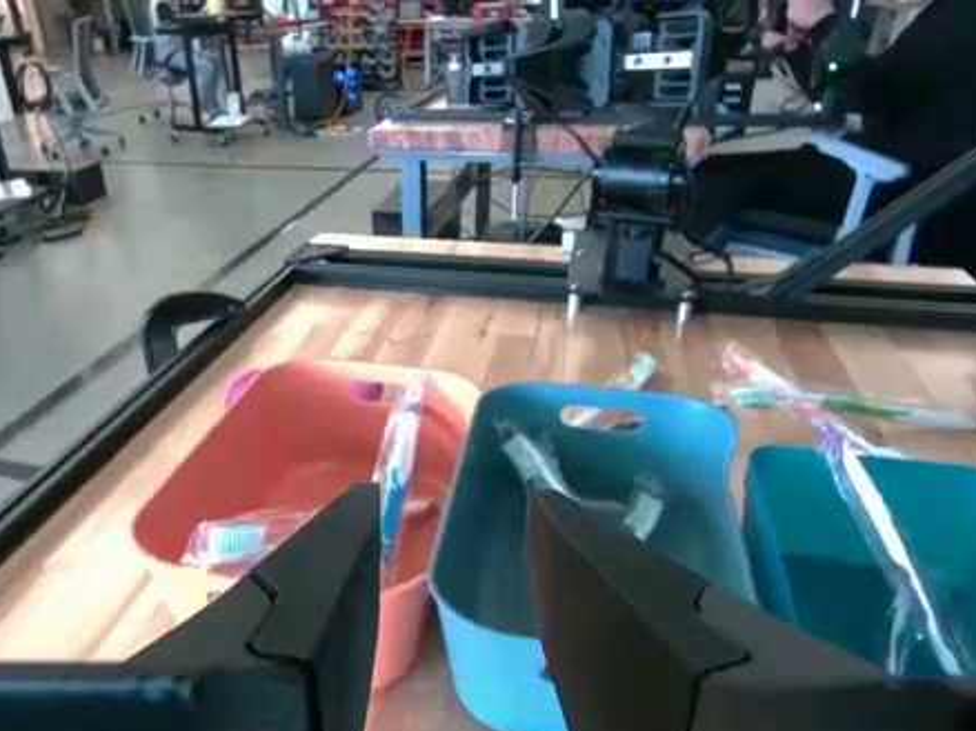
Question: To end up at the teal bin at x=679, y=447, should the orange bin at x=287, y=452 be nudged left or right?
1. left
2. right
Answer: 2.

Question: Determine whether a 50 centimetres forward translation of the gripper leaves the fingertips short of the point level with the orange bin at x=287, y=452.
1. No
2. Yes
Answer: 1.

